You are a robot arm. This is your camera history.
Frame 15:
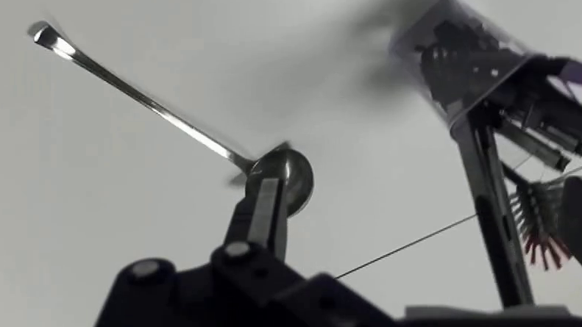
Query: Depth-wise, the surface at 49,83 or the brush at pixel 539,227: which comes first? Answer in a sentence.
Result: It's the brush at pixel 539,227.
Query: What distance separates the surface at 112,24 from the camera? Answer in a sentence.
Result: It's about 48.0 centimeters away.
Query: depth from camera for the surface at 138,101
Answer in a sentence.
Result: Its depth is about 53.2 centimeters.
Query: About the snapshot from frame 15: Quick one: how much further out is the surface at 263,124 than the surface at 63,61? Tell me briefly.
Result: by 9.1 centimeters
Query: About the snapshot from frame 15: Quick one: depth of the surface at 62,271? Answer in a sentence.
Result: Its depth is about 65.5 centimeters.
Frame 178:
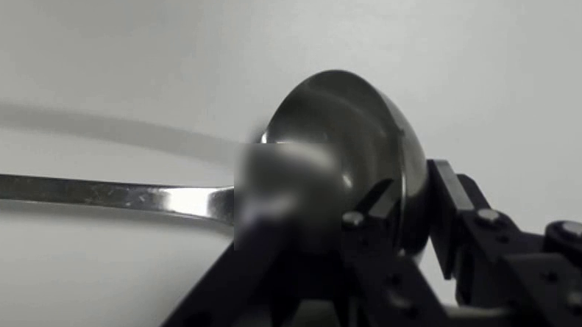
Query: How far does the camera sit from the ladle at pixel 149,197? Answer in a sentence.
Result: The ladle at pixel 149,197 sits about 20.8 centimeters away.
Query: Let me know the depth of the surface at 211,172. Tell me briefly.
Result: Maybe 22.0 centimeters.
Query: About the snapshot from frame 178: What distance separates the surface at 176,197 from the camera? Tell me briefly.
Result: Depth: 21.0 centimeters.
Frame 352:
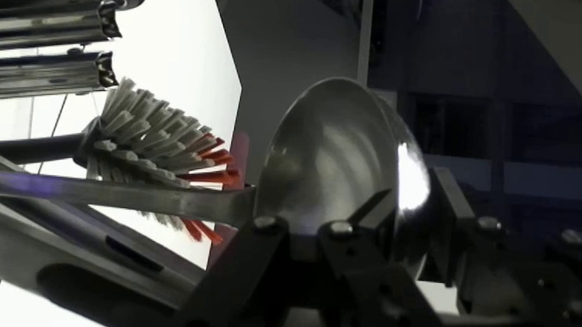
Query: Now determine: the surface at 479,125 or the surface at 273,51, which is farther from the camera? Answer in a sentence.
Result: The surface at 479,125 lies farther out.
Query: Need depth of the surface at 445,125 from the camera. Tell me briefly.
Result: About 306.2 centimeters from the camera.
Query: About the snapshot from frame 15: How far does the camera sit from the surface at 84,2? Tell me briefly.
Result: Close to 46.4 centimeters.
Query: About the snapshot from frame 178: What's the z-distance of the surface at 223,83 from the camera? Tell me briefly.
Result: Close to 22.1 centimeters.
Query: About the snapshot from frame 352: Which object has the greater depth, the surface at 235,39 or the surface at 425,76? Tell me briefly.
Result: Probably the surface at 425,76.
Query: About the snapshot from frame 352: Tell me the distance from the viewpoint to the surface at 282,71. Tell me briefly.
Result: Approximately 231.8 centimeters.
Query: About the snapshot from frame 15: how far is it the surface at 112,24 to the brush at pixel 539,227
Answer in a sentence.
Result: They're about 43.1 centimeters apart.
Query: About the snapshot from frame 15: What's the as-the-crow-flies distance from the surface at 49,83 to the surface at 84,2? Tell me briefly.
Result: roughly 9.1 centimeters
